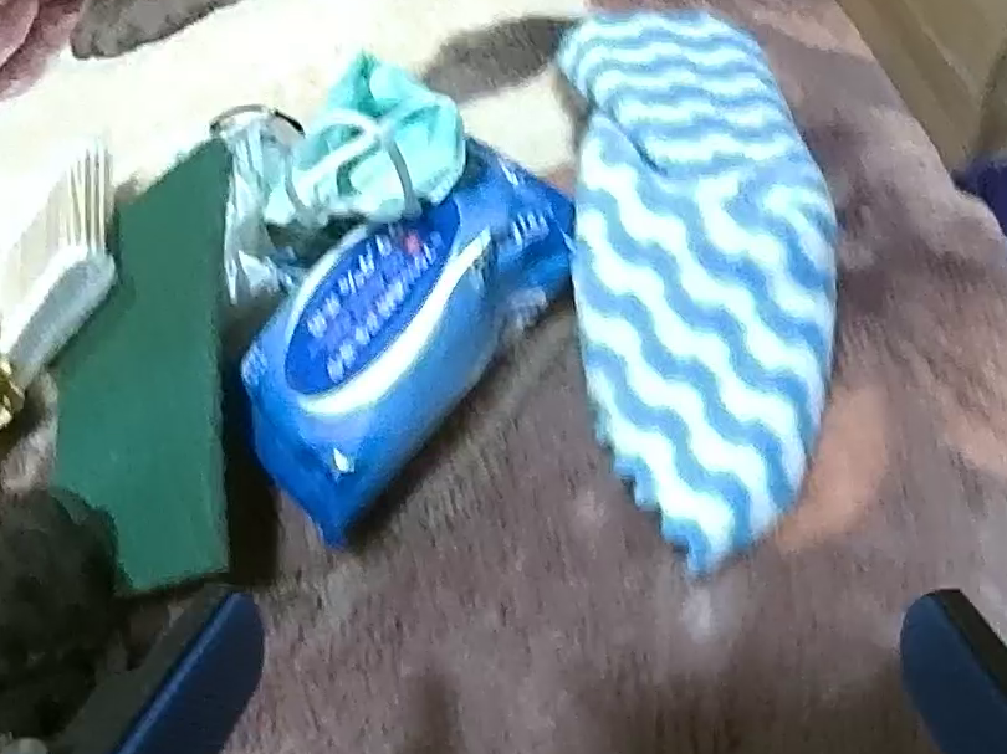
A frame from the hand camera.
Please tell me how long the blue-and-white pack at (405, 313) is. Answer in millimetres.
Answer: 113 mm
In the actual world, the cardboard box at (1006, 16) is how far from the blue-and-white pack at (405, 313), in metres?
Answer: 0.197 m
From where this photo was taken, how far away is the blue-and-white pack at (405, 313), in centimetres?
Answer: 19.7 cm
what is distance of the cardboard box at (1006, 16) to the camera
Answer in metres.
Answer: 0.182 m
